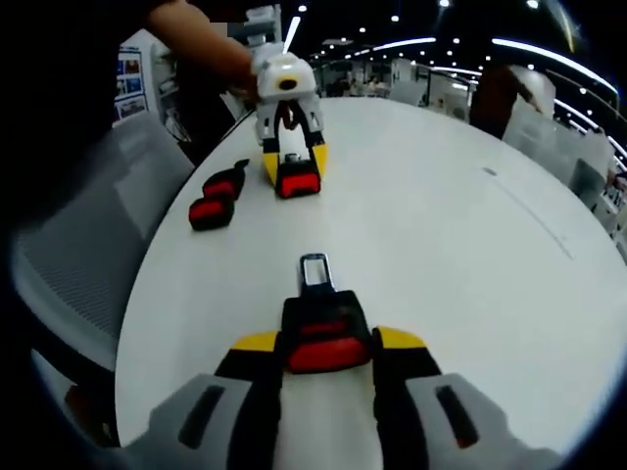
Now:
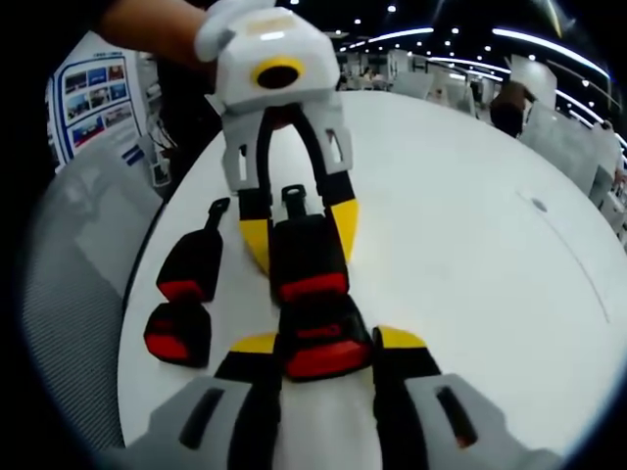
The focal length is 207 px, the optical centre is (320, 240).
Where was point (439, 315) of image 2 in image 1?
[375, 204]
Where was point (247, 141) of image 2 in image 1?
[269, 116]
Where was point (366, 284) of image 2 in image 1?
[331, 190]
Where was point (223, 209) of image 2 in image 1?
[245, 164]
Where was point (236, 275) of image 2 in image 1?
[253, 190]
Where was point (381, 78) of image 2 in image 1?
[384, 86]
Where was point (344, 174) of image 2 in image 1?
[318, 132]
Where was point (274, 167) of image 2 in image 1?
[280, 145]
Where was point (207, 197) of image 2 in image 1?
[230, 161]
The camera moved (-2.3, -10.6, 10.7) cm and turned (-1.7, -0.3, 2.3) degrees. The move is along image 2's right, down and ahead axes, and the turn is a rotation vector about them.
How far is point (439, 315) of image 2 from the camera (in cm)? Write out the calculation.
Same point in image 1: (375, 204)
Lens distortion: too large to triangulate
Estimated depth ≈ 12.5 cm
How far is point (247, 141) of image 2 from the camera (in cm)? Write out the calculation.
Same point in image 1: (269, 116)
Lens distortion: too large to triangulate
Estimated depth ≈ 12.8 cm
